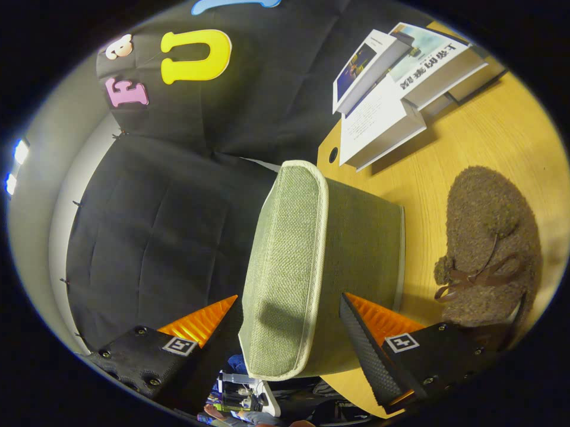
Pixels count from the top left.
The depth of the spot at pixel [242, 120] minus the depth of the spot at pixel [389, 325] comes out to 632mm.
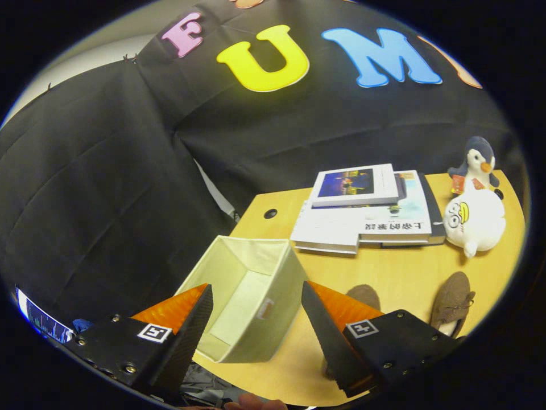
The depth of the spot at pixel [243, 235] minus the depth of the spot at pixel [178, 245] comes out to -177mm.
